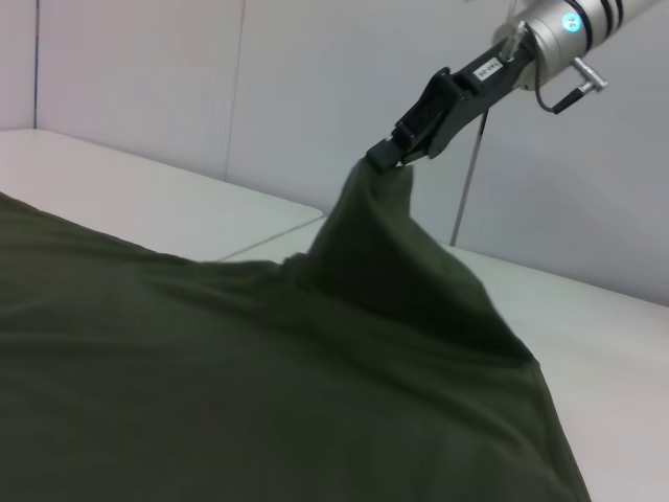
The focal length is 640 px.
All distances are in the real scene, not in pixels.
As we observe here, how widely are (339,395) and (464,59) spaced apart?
48.1 centimetres

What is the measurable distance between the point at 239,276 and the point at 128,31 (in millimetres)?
515

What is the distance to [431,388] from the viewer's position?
463 mm

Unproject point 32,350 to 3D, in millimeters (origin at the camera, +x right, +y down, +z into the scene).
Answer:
(-204, 67, 446)

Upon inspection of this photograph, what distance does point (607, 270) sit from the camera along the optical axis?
768 mm

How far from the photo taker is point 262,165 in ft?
3.032

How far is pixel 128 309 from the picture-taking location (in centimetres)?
52.5

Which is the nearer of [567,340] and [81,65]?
[567,340]

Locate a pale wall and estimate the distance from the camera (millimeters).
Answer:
(314, 94), 854 millimeters

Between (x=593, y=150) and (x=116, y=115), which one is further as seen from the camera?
(x=116, y=115)

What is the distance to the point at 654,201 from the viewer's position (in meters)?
0.726

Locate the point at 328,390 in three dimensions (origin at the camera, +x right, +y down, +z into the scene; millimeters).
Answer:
(1, 97, 454)

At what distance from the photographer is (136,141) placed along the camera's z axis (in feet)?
3.294

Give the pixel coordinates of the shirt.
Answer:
[397,261]

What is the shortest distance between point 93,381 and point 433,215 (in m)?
0.525

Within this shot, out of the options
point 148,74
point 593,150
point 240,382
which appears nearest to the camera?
point 240,382

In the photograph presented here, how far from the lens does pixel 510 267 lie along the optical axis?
0.794 meters

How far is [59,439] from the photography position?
367 mm

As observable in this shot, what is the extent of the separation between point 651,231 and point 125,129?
75.5 cm
